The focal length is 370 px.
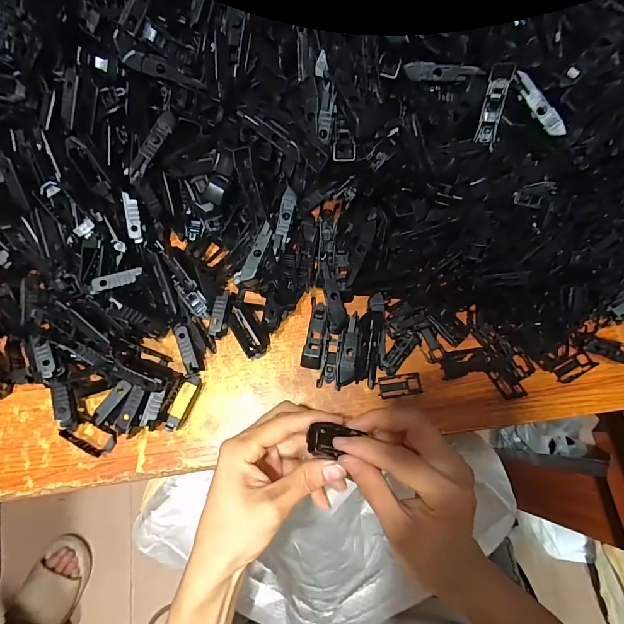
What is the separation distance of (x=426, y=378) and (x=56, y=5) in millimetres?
432

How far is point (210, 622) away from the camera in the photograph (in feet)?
0.785

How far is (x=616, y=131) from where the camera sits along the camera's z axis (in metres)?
0.318

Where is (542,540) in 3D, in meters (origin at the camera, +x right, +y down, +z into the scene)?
(0.511, 0.507, 0.813)

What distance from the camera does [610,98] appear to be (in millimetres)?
317

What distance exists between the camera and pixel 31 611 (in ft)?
2.389

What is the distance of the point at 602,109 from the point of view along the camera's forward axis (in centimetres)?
32.1

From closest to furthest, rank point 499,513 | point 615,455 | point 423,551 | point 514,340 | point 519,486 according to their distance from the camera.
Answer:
point 423,551
point 499,513
point 514,340
point 615,455
point 519,486

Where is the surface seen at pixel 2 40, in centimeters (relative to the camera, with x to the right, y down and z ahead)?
(-24.9, -21.9, 29.4)

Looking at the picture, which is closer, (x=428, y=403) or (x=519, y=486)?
(x=428, y=403)

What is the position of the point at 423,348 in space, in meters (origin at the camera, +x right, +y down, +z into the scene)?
(0.106, 0.035, 0.348)

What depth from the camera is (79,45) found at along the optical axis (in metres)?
0.300

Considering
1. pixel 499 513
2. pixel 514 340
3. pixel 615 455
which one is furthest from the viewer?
pixel 615 455

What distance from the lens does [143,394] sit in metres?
0.313

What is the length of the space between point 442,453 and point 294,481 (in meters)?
0.095

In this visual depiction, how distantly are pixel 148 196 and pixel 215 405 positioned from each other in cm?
20.2

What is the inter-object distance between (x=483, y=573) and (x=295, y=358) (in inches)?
8.30

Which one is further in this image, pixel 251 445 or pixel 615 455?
pixel 615 455

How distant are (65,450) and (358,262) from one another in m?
0.309

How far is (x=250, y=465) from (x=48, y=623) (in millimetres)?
865

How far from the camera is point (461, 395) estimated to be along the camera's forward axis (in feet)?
1.109

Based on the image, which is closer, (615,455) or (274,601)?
(274,601)

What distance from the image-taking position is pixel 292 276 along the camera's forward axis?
32.8cm
